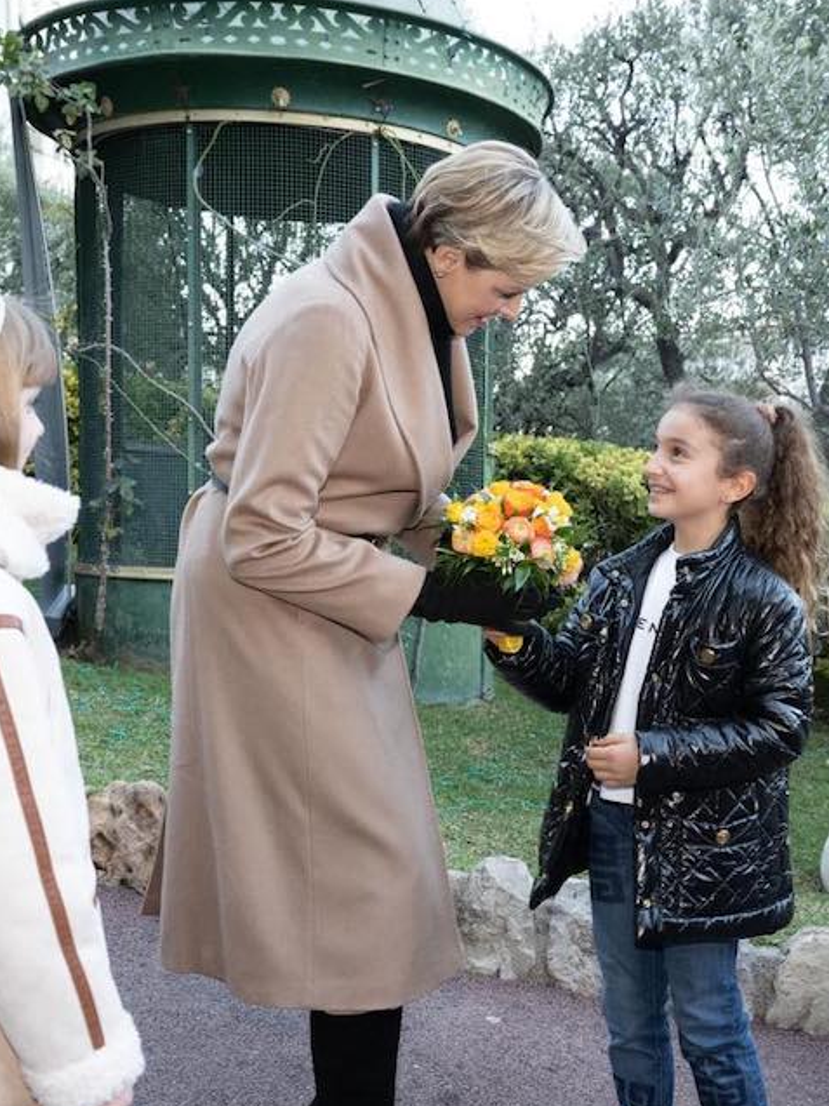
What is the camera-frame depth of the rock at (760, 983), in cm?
469.5
